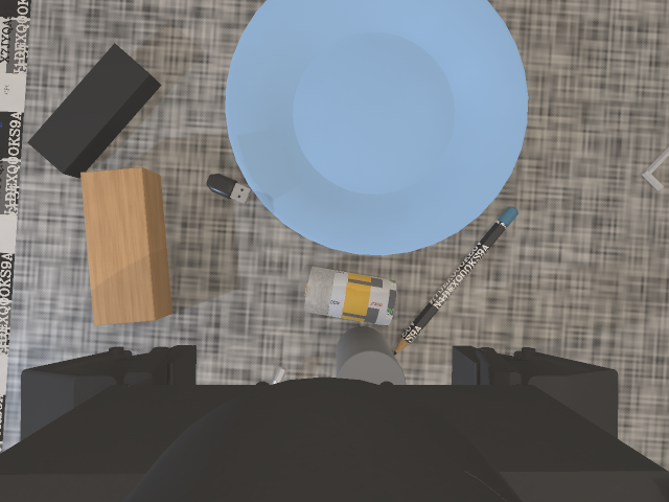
more distant of the cylinder at pixel (367, 358) / point (211, 158) - Point (211, 158)
the cylinder at pixel (367, 358) / the battery at pixel (350, 296) distance - 0.05 m
the battery at pixel (350, 296) depth - 0.26 m
